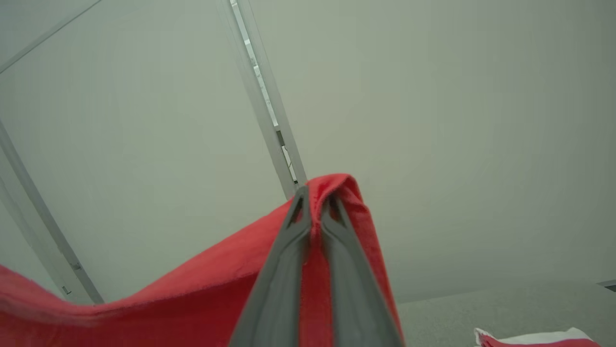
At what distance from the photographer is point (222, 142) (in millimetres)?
710

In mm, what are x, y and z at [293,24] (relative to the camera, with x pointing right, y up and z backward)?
(-34, 370, -594)

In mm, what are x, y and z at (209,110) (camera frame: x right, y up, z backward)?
(-285, 177, -689)

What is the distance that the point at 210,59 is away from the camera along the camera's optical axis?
0.65m

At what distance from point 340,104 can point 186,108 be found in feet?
1.49

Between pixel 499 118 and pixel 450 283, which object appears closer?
pixel 499 118

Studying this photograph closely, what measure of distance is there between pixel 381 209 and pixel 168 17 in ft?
2.62

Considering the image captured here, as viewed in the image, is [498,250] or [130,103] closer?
[498,250]

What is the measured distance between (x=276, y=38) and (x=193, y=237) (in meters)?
0.69

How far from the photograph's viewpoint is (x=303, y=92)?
635 mm

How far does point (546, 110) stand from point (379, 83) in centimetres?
40.5

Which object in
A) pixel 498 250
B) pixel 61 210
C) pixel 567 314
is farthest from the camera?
pixel 61 210

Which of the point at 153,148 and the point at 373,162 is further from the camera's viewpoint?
the point at 153,148

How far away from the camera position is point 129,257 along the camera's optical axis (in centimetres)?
90.7

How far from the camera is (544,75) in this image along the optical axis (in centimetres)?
53.0

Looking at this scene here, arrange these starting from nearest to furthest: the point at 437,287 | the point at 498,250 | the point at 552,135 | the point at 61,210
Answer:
the point at 552,135 < the point at 498,250 < the point at 437,287 < the point at 61,210

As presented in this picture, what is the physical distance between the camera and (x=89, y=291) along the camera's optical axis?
3.161ft

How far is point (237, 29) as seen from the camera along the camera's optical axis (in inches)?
24.27

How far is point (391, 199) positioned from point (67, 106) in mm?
1085

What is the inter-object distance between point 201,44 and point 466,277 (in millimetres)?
1005

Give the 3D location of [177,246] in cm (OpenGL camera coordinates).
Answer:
(-46.6, -26.9, -84.7)

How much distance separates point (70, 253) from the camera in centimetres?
93.5

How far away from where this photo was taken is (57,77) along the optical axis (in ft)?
2.41
